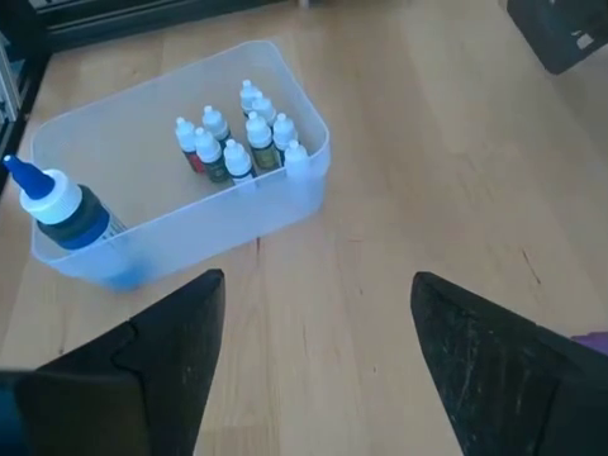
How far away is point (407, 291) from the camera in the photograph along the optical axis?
25.4 centimetres

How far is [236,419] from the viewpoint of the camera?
228mm

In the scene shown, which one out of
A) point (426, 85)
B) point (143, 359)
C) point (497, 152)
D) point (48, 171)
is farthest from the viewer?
point (426, 85)

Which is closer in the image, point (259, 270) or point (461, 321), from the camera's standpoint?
point (461, 321)

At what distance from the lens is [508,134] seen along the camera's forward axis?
1.002 ft

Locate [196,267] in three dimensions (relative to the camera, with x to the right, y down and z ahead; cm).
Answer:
(-7.5, 2.8, 28.1)

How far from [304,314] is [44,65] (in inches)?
16.67

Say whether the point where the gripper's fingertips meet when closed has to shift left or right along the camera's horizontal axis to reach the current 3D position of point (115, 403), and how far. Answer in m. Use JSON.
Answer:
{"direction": "left", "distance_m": 0.029}

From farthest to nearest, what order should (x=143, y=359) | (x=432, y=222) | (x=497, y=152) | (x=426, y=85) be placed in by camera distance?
(x=426, y=85)
(x=497, y=152)
(x=432, y=222)
(x=143, y=359)

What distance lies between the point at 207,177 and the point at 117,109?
83mm

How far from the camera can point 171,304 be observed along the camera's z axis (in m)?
0.084

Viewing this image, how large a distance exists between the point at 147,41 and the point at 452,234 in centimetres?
37.9

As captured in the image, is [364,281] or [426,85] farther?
[426,85]

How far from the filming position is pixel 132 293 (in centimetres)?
27.8

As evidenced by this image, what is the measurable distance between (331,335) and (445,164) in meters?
0.149

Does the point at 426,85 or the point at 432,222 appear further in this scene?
the point at 426,85

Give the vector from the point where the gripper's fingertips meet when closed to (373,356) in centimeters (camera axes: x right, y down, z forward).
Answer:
(3.5, 5.6, 12.7)

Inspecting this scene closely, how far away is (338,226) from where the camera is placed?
0.935 feet

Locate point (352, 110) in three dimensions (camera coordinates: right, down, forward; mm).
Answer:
(40, -97, 340)

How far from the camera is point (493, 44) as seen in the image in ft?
1.174

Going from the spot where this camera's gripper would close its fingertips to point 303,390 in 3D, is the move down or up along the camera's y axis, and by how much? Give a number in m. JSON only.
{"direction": "down", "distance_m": 0.074}

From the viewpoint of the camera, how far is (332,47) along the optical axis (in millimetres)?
386

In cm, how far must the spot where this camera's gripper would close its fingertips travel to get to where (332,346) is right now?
14.3

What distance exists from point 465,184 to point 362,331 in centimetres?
12.7

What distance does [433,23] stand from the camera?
0.384 metres

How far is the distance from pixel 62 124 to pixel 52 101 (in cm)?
15.9

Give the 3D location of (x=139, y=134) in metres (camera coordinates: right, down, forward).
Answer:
(-0.135, -0.076, 0.329)
